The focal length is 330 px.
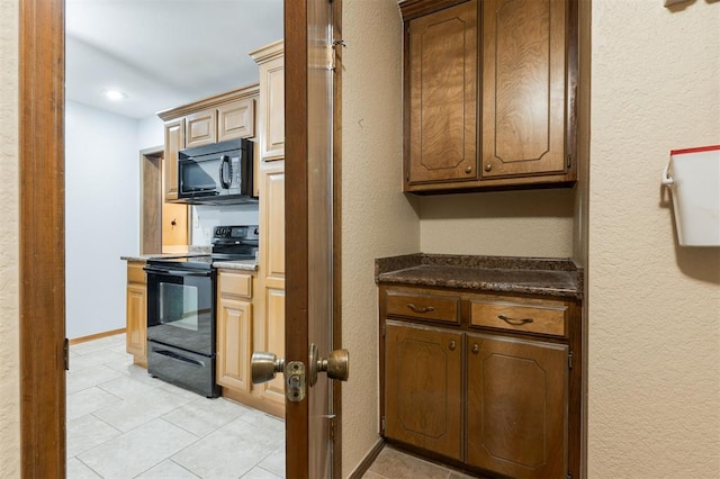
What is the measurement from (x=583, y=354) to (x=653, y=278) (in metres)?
0.39

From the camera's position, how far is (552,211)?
1.88m

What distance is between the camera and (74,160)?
11.3 feet

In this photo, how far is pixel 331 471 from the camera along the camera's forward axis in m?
1.17

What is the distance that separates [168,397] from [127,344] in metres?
0.88

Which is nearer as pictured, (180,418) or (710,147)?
(710,147)

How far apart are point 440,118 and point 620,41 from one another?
0.86m

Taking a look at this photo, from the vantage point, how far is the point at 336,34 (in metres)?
1.28

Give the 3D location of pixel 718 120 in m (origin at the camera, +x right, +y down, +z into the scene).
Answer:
(1.08, -0.36, 1.00)

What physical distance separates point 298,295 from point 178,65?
299 centimetres

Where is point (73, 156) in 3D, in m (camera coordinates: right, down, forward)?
(-2.95, -0.85, 3.44)

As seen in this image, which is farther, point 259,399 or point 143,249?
point 143,249

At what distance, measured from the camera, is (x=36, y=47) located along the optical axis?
0.47m

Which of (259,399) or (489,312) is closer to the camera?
(489,312)

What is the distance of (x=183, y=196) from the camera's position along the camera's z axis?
2861mm

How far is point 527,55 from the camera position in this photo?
5.41ft

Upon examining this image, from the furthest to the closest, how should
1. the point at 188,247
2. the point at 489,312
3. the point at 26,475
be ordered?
1. the point at 188,247
2. the point at 489,312
3. the point at 26,475

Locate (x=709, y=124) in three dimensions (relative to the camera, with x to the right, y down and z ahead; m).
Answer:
(1.06, -0.35, 1.01)

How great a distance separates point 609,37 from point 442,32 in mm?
936

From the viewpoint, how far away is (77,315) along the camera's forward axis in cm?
347

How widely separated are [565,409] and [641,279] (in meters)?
0.62

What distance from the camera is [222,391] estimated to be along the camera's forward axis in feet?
7.79

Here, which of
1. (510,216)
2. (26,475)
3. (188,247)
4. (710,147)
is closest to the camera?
(26,475)
